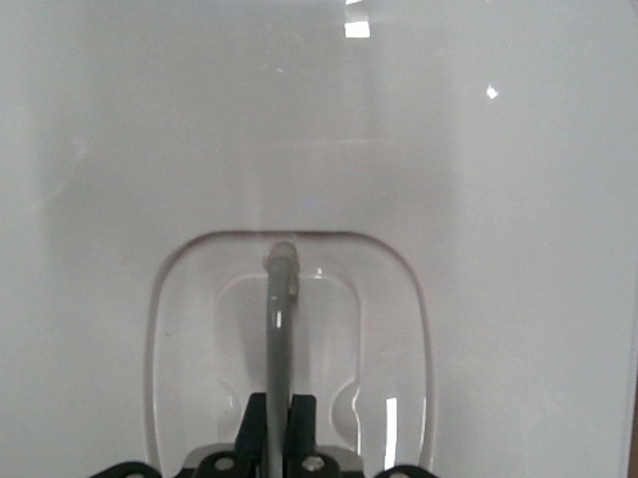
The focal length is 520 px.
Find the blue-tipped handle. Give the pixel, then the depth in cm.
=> No blue-tipped handle in view.
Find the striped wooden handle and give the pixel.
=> Striped wooden handle not visible.
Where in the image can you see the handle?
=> 279,309
